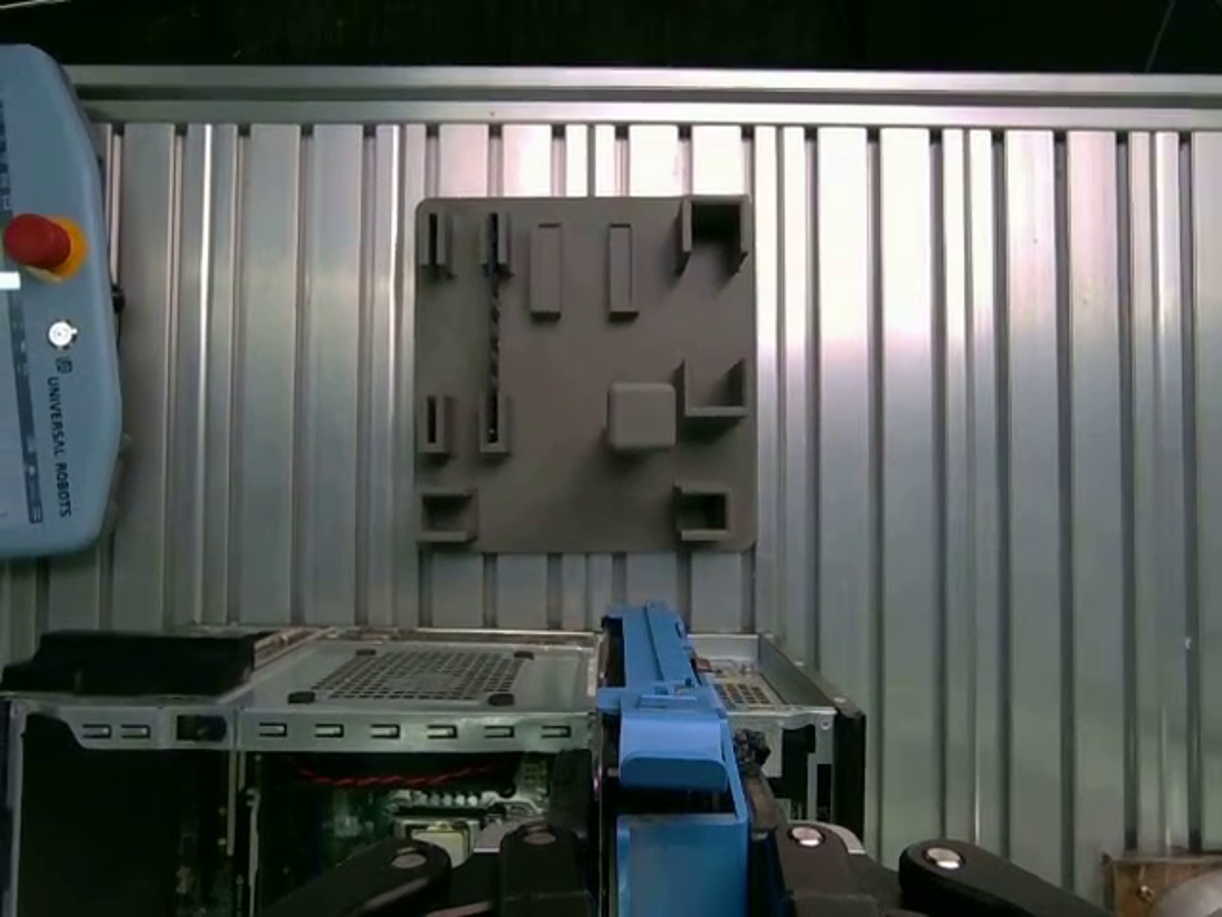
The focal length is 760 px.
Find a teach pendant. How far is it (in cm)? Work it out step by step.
Position in the image: (48, 308)
Edge pixels: (61, 69), (61, 553)
Span in the image = 553 − 69 = 484 px
Real span ≈ 27.9 cm
Distance from the camera = focal length × real span ÷ span in the image = 760 × 27.9 ÷ 484 = 43.8 cm
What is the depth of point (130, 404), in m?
0.463
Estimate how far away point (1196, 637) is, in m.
0.465
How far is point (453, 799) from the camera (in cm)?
43.9
